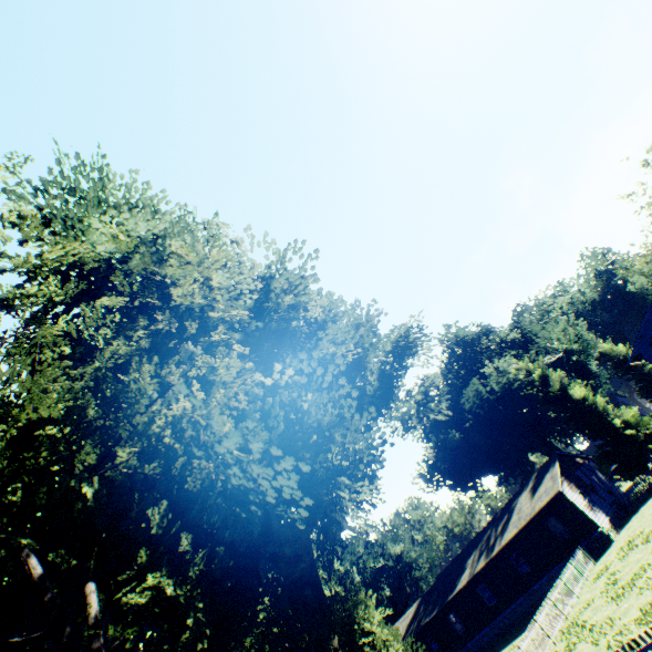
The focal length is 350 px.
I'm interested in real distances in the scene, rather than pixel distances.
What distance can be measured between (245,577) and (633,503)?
3249 centimetres

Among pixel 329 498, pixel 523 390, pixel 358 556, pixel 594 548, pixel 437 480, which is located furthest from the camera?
pixel 358 556

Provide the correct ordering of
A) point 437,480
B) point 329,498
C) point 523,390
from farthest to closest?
point 437,480
point 523,390
point 329,498

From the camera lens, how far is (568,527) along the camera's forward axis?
27755mm

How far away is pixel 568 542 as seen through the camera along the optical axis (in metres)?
27.7

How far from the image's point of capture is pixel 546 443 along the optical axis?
43845mm

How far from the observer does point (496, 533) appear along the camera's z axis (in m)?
33.0

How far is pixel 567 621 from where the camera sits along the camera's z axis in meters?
19.5

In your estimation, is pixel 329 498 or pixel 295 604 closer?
pixel 329 498

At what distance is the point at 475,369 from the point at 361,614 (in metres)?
42.4

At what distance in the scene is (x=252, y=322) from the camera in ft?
71.4

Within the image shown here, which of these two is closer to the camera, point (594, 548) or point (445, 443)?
point (594, 548)

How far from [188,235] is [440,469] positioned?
44154 mm

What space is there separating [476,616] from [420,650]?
22069 mm

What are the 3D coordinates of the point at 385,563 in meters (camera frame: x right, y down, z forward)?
(10.33, 40.99, 60.44)

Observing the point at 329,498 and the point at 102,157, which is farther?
the point at 102,157

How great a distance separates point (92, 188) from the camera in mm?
16632

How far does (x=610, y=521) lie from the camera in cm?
2763

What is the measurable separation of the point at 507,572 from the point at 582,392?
18.6 metres

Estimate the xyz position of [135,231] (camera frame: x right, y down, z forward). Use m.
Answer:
(-8.70, -4.29, 16.46)

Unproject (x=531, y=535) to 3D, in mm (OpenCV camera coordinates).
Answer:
(17542, 17834, 29619)

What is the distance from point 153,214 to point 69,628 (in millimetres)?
21484

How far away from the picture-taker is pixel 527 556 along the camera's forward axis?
2979 centimetres
